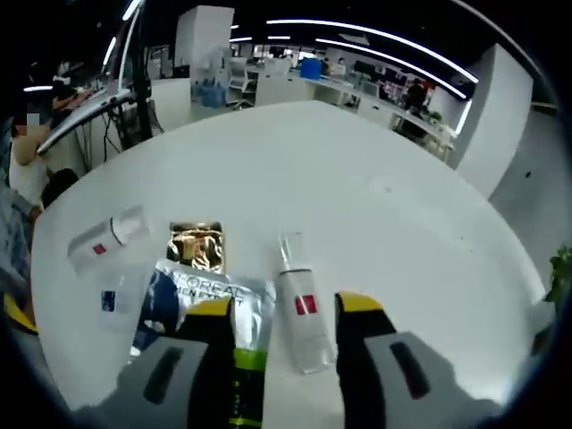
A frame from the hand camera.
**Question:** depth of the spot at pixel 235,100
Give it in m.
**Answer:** Approximately 2.790 m.

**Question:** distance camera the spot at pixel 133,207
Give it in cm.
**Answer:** Approximately 19.2 cm.

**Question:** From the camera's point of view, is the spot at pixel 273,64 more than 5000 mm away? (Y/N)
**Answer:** N.

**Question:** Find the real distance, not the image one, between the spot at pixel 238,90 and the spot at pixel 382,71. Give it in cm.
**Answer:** Approximately 347.4 cm.

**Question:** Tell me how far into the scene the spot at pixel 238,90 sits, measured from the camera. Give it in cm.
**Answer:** Approximately 264.9 cm.

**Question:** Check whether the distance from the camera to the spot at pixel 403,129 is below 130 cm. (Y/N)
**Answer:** N.

